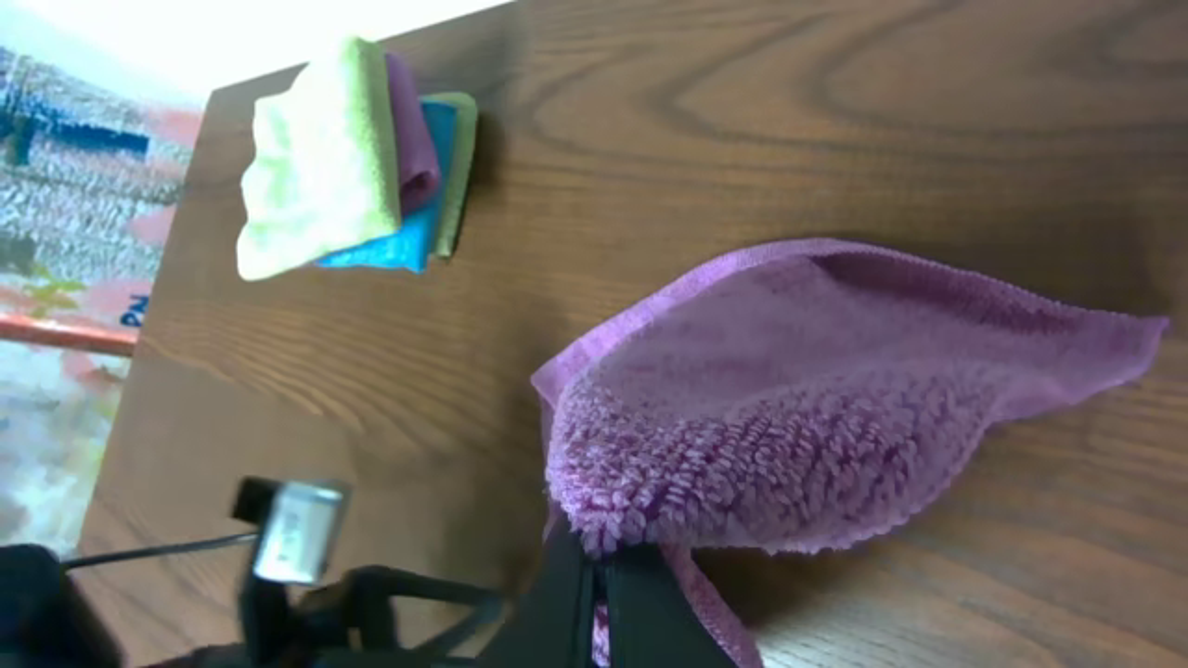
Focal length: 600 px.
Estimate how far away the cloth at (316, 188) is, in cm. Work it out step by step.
True size ≈ 12.9 cm
Edge pixels: (310, 64), (320, 255)
Size in pixels = √((320 − 310)² + (255 − 64)²) = 191 px
Distance from the camera = focal length × true size / size in pixels = 600 × 12.9 / 191 = 40.5 cm
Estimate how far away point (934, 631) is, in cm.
23.3
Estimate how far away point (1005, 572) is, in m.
0.224
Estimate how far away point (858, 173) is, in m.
0.286
